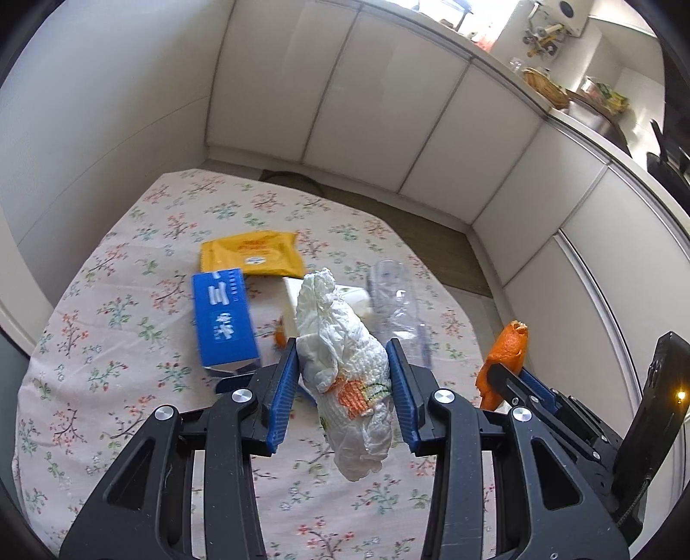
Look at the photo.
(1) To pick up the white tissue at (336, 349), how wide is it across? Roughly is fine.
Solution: 4 centimetres
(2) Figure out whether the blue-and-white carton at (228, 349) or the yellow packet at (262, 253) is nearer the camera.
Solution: the blue-and-white carton
